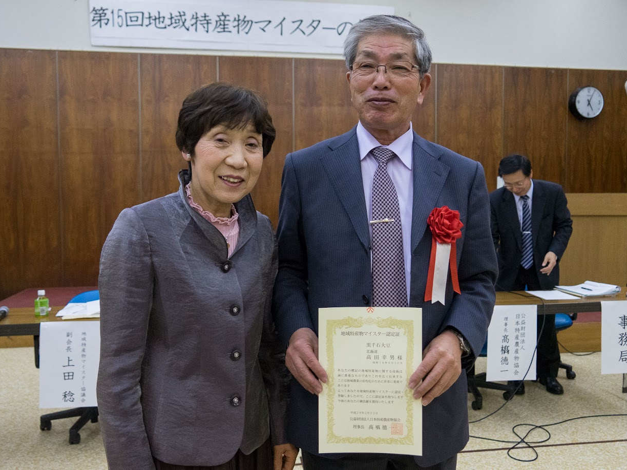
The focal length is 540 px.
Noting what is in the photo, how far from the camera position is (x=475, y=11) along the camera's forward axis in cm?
669

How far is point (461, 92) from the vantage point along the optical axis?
6.68 meters

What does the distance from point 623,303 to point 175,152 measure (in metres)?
4.77

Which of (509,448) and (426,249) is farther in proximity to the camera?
(509,448)

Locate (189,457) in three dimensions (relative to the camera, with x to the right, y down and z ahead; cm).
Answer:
(-26, 47, 115)

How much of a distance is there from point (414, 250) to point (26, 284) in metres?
5.99

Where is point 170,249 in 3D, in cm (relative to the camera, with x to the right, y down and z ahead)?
(-29, 3, 113)

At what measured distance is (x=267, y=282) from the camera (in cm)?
126

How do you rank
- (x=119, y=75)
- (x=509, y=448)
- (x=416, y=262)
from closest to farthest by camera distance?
(x=416, y=262) < (x=509, y=448) < (x=119, y=75)

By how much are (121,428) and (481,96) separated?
21.3ft

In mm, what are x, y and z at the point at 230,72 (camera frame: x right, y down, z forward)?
(-950, -1851, 6243)

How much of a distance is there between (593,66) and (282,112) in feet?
13.5

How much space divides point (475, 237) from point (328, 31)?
222 inches

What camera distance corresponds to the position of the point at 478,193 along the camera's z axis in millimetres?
1308

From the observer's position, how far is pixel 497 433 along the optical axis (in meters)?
3.14

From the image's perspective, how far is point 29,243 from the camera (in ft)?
19.9

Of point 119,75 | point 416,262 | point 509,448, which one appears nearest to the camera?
point 416,262

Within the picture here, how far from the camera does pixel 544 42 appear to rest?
6875 mm

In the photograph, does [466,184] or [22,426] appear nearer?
[466,184]

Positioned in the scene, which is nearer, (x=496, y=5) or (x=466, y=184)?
(x=466, y=184)

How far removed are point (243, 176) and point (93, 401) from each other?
2.06 m

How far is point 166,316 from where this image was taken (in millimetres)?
1136

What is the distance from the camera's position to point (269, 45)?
6.30 m
